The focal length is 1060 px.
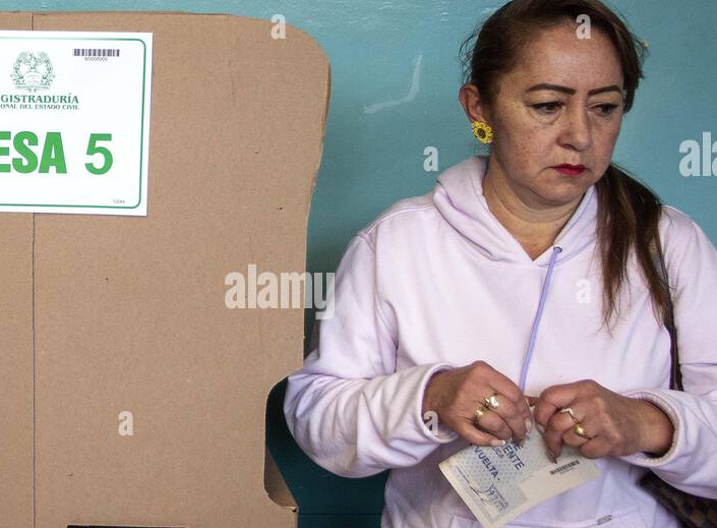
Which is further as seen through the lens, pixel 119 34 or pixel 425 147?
pixel 425 147

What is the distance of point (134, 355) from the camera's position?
132 centimetres

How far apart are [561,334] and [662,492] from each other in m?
0.25

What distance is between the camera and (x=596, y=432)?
1.27 metres

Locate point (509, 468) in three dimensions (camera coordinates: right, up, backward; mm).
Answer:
(188, -256, -1323)

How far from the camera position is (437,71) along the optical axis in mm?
2054

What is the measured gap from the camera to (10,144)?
130 centimetres

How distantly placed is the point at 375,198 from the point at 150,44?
83 centimetres

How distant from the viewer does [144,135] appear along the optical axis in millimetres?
1308

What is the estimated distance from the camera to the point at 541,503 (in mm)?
1347

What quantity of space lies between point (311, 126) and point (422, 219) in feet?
0.72

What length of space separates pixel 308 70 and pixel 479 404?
46 centimetres

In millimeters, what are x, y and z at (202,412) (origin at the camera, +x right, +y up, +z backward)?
(-199, -190, -1331)

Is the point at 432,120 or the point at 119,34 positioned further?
the point at 432,120

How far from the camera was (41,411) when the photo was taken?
1312 millimetres

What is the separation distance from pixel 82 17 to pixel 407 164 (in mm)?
878

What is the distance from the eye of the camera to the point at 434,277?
141 cm

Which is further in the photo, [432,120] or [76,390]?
[432,120]

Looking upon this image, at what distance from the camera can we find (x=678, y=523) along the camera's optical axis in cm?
144

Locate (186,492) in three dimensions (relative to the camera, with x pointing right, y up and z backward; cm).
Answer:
(-22, -29, -133)

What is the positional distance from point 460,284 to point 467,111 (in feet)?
0.82
